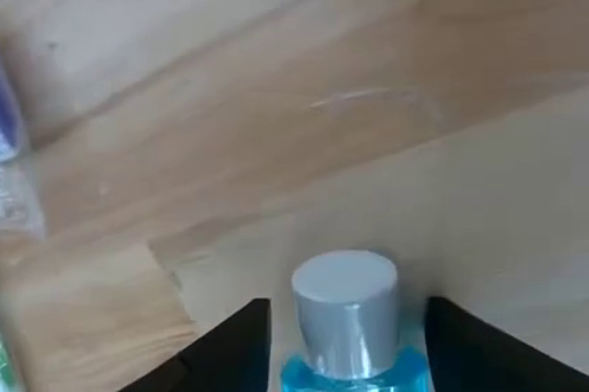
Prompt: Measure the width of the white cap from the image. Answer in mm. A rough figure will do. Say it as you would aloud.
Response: twenty-one millimetres

